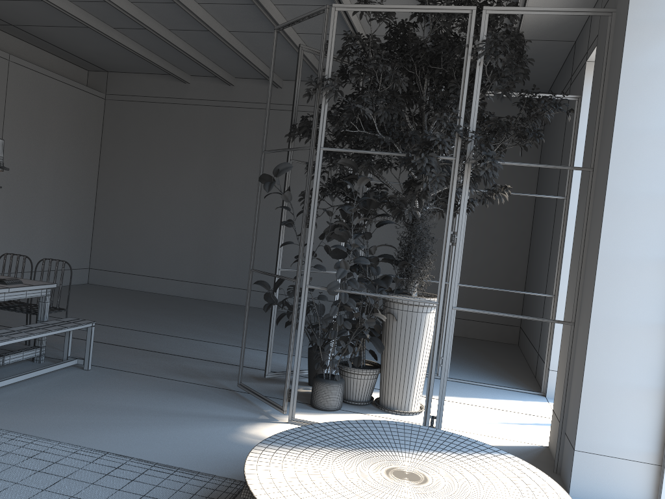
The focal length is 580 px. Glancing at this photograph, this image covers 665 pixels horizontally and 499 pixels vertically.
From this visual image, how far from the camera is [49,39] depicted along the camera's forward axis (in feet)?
32.2

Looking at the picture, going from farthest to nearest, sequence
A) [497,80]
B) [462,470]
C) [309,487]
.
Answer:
1. [497,80]
2. [462,470]
3. [309,487]

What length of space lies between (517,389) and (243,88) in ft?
24.5

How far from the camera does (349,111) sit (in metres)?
4.72

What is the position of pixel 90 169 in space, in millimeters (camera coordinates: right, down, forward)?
(-4823, -1599, 11481)

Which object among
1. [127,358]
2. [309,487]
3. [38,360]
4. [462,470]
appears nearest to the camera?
[309,487]

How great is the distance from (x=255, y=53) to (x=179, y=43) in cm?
119

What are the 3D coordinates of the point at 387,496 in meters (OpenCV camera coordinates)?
(0.26, 1.18, 2.75)

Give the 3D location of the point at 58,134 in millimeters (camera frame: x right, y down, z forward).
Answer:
(-4990, -2101, 10498)

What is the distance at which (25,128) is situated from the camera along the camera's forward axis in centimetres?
971

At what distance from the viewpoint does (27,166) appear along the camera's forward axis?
9.86 m

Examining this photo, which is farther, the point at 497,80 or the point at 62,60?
the point at 62,60

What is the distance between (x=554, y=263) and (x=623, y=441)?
345cm

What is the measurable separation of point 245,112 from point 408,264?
6.76 m

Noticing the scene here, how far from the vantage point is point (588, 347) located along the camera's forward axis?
384cm

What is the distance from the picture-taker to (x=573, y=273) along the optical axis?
4.60 m

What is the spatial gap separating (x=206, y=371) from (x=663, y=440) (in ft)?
13.7

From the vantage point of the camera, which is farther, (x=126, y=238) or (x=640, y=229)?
(x=126, y=238)

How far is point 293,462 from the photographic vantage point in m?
3.03

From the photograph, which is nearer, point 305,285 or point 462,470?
point 462,470

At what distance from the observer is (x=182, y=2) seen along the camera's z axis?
704 centimetres

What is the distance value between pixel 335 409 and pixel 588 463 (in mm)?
2126

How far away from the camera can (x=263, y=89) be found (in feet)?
35.8
